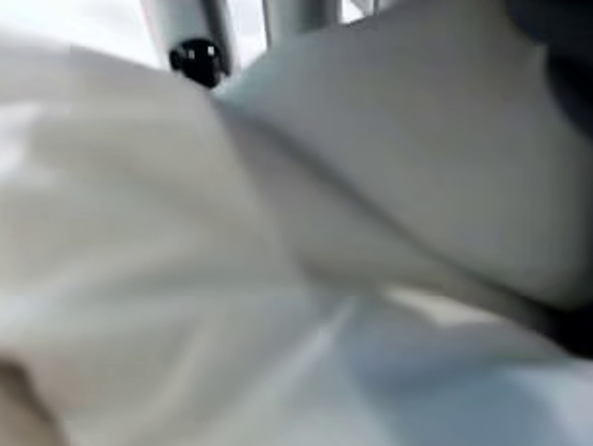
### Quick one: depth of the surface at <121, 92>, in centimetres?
The depth is 9.7cm.

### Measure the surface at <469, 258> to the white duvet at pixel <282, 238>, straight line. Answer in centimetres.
Just about 2.8cm.

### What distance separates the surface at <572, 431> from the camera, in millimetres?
Maybe 78mm.

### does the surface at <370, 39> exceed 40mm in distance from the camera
yes

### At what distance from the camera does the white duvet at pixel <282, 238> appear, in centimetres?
Approximately 8.8cm.

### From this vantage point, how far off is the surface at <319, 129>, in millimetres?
Around 88mm.

